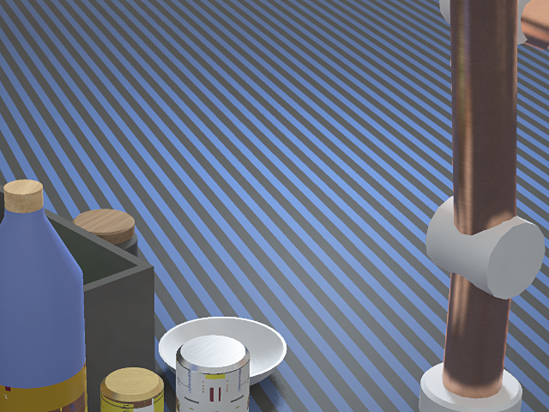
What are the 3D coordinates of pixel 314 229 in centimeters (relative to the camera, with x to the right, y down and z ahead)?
(5.1, 3.0, 177.5)

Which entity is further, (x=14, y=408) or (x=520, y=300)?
(x=520, y=300)

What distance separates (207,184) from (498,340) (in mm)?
678

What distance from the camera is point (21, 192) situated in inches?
42.14

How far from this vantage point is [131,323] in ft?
4.202

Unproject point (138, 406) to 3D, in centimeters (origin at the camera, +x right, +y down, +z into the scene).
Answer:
(-11.2, 16.5, 113.9)

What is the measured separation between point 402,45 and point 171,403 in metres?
1.305

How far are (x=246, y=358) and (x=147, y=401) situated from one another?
120 mm

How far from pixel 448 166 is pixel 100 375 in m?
0.853

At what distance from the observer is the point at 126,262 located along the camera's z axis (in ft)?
4.236

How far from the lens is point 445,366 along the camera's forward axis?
134.7 cm

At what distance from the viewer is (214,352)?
4.037 feet

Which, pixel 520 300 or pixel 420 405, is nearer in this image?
pixel 420 405

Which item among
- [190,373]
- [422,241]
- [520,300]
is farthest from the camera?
[422,241]

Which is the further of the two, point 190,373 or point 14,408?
point 190,373

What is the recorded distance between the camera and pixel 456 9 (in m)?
1.178

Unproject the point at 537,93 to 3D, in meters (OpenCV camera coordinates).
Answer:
(0.438, -0.186, 2.300)

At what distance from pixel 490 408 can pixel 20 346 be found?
1.565 feet

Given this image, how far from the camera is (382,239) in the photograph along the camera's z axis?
1751mm

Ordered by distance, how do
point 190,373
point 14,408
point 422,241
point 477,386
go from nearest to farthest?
point 14,408 < point 190,373 < point 477,386 < point 422,241

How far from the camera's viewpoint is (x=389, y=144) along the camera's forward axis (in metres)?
2.064

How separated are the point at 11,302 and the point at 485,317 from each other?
0.465 meters

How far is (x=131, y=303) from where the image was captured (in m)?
1.273
